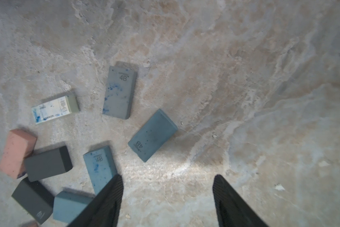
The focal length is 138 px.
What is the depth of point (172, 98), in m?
0.136
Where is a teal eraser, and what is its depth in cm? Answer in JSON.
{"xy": [152, 135], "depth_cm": 13.0}
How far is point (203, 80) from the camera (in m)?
0.132
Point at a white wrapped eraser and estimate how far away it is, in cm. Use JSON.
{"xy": [55, 108], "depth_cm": 13.5}
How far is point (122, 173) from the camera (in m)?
0.145
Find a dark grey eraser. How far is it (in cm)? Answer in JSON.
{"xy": [48, 163], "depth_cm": 14.3}
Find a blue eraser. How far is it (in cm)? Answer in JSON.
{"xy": [99, 168], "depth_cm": 13.7}
